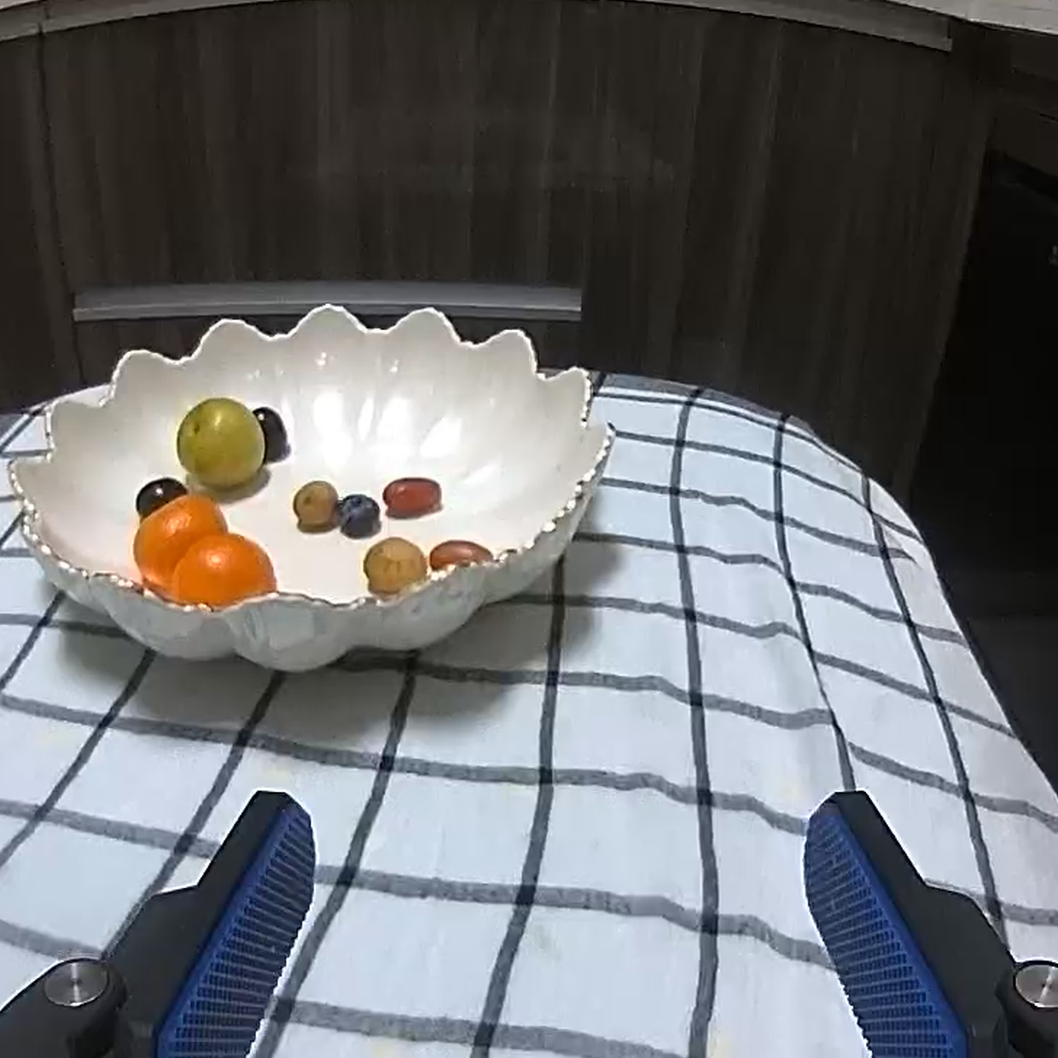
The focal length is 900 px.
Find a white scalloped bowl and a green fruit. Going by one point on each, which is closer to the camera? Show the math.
White scalloped bowl: at (372, 403), depth ≈ 50.8 cm
Green fruit: at (220, 442), depth ≈ 43.4 cm
Comparison: 43.4 < 50.8
Answer: green fruit
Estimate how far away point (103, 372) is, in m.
0.939
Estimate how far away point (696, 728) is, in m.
0.341
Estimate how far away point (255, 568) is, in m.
0.352
